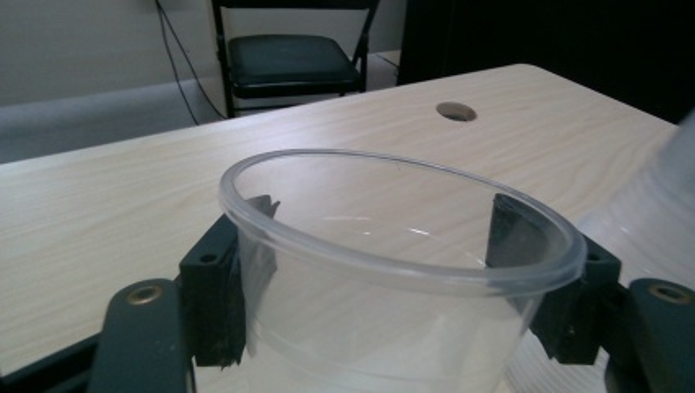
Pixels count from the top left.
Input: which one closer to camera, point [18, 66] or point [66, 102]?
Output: Point [18, 66].
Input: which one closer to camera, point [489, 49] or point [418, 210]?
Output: Point [418, 210].
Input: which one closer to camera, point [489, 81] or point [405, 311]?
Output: Point [405, 311].
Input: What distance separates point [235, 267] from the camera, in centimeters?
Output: Around 7.5 cm.
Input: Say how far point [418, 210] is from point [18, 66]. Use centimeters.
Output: Around 136.9 cm.
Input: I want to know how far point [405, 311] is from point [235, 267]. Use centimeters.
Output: Around 3.7 cm.
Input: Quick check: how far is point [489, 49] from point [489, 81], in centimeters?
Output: Around 79.9 cm.
